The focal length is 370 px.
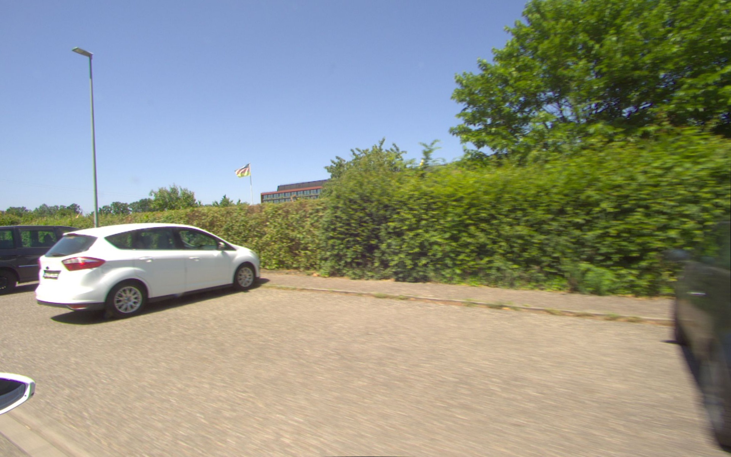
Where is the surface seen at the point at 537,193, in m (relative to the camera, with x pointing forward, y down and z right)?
(7.36, -0.79, 3.37)

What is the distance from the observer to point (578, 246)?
272 inches

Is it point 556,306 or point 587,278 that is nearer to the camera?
point 556,306

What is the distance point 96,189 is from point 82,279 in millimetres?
11414

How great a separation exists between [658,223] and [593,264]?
3.86 feet

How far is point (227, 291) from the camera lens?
8.62m

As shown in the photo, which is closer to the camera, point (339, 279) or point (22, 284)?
point (339, 279)

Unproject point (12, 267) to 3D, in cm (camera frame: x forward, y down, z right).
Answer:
(1004, 83, -949)

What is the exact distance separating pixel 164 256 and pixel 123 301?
40.4 inches

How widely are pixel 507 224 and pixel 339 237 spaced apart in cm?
423

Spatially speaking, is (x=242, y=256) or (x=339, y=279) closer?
(x=242, y=256)

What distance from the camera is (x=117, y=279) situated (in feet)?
20.9

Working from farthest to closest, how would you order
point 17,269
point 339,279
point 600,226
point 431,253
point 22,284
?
point 22,284
point 17,269
point 339,279
point 431,253
point 600,226

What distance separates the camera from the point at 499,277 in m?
7.72

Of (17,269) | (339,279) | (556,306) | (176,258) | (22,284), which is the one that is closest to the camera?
(556,306)

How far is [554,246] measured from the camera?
7.08 meters

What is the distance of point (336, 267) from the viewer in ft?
32.3

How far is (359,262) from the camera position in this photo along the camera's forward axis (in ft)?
31.6

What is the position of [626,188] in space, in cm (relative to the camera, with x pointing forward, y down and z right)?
(654, -79, 456)

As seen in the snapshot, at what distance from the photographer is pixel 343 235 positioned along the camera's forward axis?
9.68m

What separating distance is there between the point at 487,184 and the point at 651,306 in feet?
11.6

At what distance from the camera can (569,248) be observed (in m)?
6.99

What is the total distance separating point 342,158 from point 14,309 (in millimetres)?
17772
